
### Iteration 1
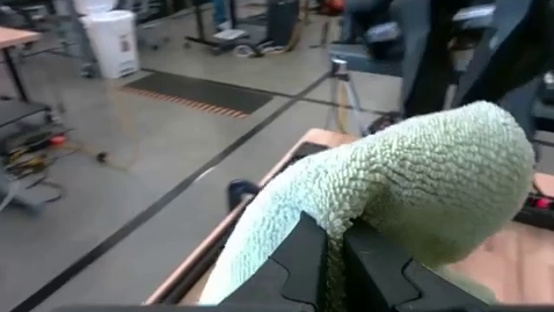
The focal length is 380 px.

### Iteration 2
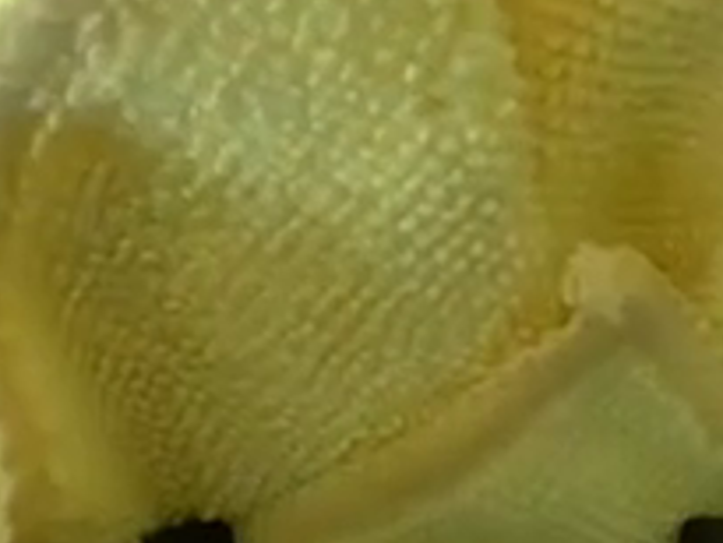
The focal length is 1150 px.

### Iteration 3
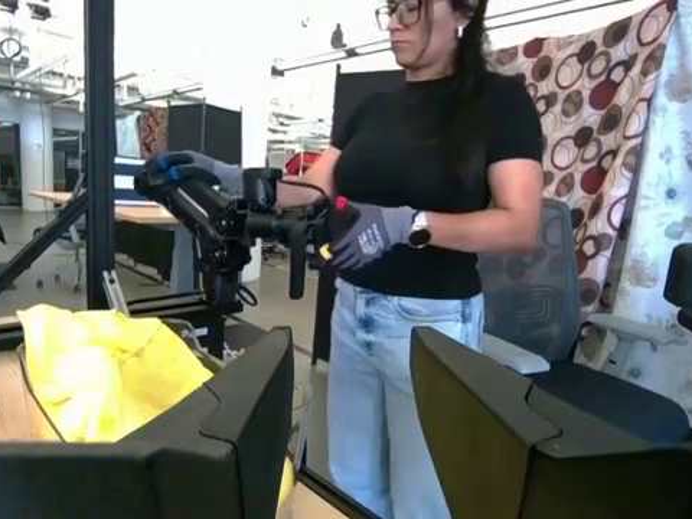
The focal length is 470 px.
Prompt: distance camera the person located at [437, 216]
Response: about 2.5 feet

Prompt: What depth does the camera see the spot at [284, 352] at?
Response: about 0.3 feet

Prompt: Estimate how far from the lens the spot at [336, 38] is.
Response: about 16.0 feet

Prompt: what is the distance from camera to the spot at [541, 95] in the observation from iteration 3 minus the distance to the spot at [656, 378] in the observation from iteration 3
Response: about 1.2 feet

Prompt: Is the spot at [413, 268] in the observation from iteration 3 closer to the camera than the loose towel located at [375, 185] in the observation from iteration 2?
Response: no

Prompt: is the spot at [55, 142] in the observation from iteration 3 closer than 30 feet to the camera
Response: yes

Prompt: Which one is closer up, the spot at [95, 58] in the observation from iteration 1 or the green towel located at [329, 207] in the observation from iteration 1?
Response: the green towel located at [329, 207] in the observation from iteration 1

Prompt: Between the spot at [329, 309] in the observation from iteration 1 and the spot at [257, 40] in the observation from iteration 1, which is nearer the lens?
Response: the spot at [329, 309] in the observation from iteration 1

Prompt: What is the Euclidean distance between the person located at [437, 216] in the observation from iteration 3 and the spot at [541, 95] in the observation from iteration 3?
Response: about 5.3 feet

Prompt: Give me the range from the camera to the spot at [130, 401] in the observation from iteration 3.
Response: about 1.1 feet

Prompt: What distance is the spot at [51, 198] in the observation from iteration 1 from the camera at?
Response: about 6.9 feet

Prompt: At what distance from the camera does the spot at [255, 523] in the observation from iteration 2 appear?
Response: about 0.3 feet

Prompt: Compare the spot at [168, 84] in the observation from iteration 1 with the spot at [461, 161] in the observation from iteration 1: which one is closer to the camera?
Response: the spot at [461, 161] in the observation from iteration 1

